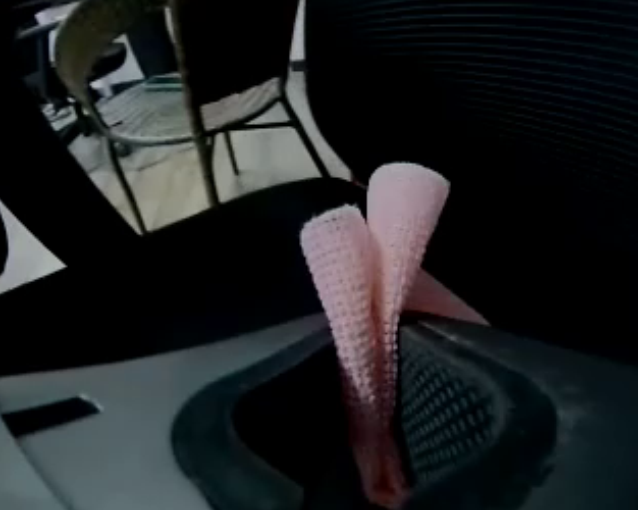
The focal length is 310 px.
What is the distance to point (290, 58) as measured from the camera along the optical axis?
598 mm

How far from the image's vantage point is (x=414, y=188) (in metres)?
0.10

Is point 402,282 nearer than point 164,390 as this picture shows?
No

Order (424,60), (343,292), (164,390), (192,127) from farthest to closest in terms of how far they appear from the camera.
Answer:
(192,127) → (424,60) → (343,292) → (164,390)

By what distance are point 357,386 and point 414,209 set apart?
6.2 centimetres

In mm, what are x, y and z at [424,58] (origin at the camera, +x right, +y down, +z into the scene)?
(48, -89, 115)

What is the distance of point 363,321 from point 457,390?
1.30 inches

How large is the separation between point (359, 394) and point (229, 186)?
1.12 meters

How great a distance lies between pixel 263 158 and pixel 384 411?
4.053 ft

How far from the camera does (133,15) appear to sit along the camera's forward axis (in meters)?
0.34

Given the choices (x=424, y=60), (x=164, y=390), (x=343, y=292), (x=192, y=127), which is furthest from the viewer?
(x=192, y=127)

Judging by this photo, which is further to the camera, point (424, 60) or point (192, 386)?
point (424, 60)

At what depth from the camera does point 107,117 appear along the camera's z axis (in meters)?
0.61

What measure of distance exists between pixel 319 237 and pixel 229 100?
2.012 feet

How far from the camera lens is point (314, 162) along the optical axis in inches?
32.46

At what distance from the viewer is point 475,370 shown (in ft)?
0.23

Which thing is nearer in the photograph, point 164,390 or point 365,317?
point 164,390

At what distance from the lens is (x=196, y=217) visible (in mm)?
222

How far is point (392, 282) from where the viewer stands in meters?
0.10

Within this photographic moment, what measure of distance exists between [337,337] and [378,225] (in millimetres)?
38

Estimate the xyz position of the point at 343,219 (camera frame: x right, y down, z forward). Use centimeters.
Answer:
(0.8, -1.1, 9.9)

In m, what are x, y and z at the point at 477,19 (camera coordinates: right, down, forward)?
(0.061, -0.090, 0.085)

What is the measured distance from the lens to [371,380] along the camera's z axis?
10.3cm
